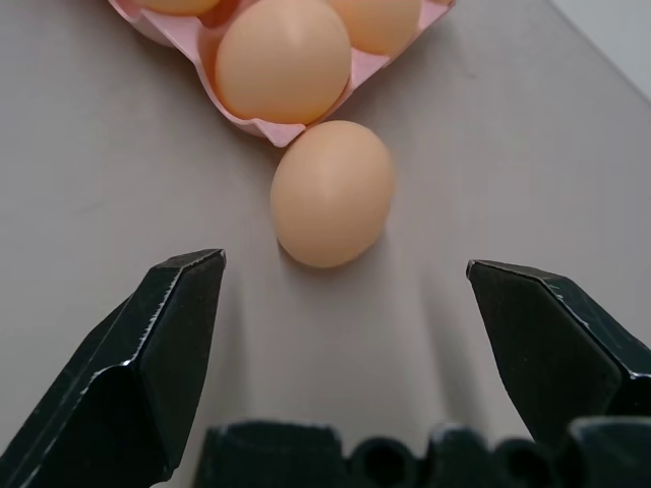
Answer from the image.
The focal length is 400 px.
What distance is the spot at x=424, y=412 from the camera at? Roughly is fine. The estimated depth of the spot at x=424, y=412 from the camera is 5 in.
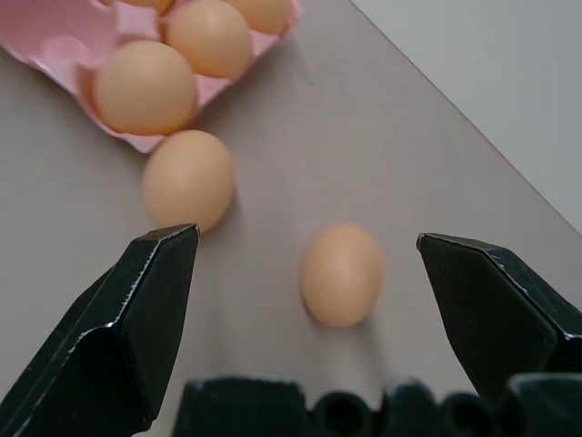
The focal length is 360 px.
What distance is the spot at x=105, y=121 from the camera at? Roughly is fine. The estimated depth of the spot at x=105, y=121 from the camera is 6 in.
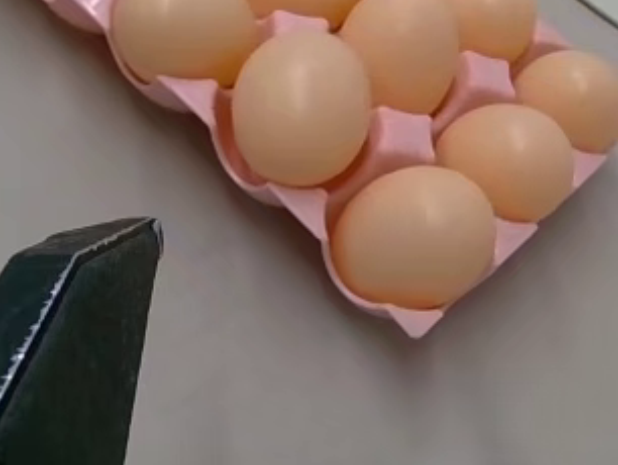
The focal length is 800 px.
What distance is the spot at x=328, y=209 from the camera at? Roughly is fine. The estimated depth of the spot at x=328, y=209 from the camera is 9 in.
